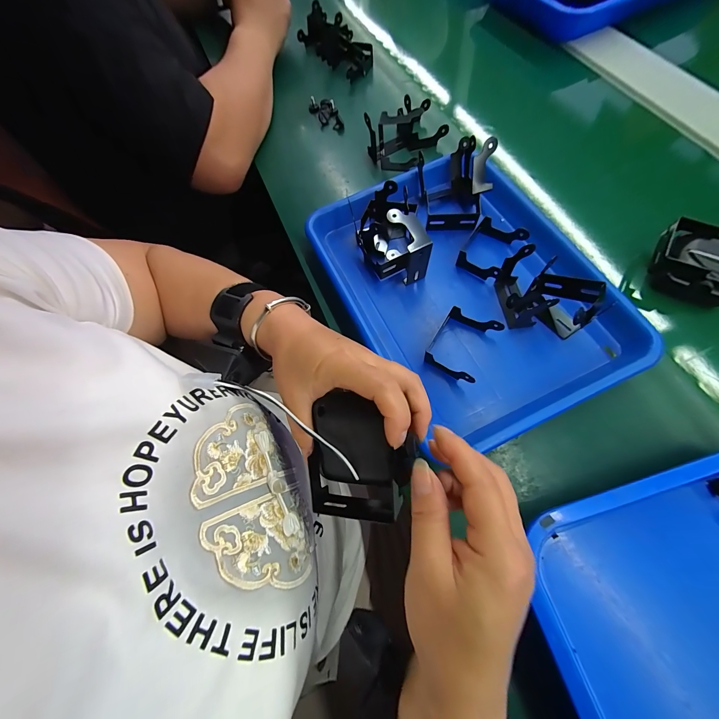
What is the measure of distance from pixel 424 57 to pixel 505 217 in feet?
3.821

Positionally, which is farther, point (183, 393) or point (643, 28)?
point (643, 28)

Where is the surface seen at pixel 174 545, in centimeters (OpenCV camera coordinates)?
(-10.6, 10.7, 17.6)

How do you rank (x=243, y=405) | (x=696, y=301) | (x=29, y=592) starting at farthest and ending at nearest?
(x=696, y=301)
(x=243, y=405)
(x=29, y=592)

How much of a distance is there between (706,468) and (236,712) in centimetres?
34.2

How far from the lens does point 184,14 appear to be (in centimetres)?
64.5

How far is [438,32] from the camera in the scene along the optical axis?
98.2 centimetres

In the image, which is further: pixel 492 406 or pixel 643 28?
pixel 643 28

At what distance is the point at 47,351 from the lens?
0.530ft

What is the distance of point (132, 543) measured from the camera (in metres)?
0.156

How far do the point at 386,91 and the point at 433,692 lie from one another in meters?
0.727

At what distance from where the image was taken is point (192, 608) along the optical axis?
0.169m

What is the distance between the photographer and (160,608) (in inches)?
6.18

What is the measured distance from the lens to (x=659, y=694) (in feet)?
0.711

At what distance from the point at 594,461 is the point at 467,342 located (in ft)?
0.505

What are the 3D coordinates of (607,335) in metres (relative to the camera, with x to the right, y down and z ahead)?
(0.252, -0.024, 0.311)

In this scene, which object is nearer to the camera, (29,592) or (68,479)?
(29,592)

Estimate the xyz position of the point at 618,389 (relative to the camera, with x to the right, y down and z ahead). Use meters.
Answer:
(0.252, 0.029, 0.297)

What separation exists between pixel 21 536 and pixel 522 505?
0.320 metres

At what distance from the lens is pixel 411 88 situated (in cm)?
50.9

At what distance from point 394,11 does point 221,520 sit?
148.5cm

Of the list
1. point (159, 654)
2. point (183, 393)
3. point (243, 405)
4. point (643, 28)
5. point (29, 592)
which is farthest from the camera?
point (643, 28)

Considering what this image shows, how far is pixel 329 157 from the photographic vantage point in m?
0.460
